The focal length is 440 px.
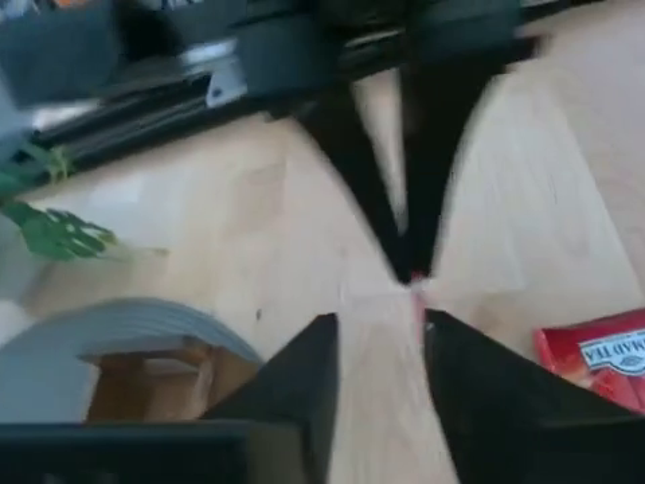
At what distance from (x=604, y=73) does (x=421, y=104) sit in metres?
0.218

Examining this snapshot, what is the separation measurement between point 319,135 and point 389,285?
0.143 meters

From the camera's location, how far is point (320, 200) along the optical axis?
29.2cm

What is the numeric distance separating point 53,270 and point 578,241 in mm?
388

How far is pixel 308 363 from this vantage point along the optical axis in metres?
0.075

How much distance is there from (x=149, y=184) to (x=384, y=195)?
1.022ft

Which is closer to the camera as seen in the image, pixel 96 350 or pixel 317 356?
pixel 317 356

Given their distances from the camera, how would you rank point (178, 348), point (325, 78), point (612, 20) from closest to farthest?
1. point (325, 78)
2. point (178, 348)
3. point (612, 20)

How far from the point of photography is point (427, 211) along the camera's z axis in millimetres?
124

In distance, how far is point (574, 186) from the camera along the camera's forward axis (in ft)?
0.742

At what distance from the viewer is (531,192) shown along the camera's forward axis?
0.769 ft

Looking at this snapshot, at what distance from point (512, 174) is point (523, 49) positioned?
0.157 m

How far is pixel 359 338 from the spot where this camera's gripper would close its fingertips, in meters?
0.125

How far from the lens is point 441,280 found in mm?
229

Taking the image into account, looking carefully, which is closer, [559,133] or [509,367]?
[509,367]

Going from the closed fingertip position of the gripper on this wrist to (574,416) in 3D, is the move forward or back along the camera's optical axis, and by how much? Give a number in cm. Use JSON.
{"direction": "back", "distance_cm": 5.3}

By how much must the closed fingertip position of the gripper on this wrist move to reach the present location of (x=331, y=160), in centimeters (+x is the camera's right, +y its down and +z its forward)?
(-1.1, -4.2, 0.7)

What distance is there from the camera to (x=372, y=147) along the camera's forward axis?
0.373 feet

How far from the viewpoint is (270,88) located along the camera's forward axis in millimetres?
103

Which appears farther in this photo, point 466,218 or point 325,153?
point 466,218

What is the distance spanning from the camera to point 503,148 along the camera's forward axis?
0.842 ft

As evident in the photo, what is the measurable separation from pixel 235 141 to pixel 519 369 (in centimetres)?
32.9

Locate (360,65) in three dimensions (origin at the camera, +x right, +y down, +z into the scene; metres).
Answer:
(0.029, -0.134, 0.331)

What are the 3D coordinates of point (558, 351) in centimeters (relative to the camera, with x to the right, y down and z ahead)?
(10.3, 4.8, 18.4)

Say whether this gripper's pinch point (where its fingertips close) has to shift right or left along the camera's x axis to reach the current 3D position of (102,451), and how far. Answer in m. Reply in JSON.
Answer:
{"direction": "left", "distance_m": 0.032}

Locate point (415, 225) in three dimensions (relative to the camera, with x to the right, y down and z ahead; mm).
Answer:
(27, -5, 126)

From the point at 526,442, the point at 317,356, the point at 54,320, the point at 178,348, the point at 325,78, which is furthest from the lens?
the point at 54,320
